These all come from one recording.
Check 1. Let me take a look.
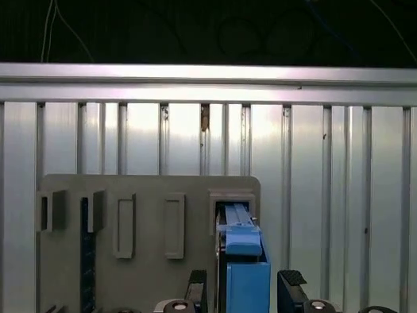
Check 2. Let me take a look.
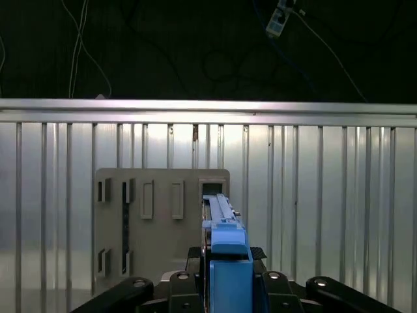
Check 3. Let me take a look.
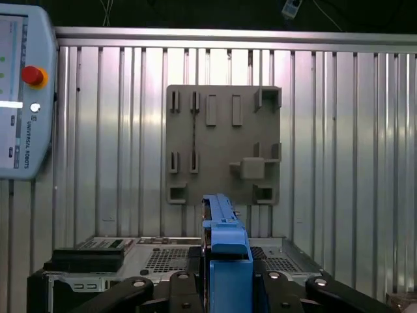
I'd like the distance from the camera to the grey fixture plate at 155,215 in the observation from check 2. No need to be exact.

40 cm

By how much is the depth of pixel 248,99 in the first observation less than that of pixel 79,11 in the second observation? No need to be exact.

93 cm

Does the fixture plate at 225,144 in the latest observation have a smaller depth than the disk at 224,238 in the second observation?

no

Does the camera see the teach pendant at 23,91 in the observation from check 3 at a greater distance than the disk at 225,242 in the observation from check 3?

yes

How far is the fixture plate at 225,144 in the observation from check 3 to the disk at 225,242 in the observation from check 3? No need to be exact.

35 cm

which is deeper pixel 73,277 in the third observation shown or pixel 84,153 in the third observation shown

pixel 84,153 in the third observation shown

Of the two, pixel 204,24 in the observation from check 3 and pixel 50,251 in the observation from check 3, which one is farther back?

pixel 204,24 in the observation from check 3

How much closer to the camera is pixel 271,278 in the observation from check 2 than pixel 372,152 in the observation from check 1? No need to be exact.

19 cm

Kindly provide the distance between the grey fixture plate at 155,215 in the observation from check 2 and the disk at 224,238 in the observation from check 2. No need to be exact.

29 cm

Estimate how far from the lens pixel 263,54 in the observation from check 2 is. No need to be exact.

125 cm

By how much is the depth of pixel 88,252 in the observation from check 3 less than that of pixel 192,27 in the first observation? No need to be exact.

82 cm

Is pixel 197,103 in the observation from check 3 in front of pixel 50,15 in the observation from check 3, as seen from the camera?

yes

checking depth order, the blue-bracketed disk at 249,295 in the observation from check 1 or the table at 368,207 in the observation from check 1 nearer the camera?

the blue-bracketed disk

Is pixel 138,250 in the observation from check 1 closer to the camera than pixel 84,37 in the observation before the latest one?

yes

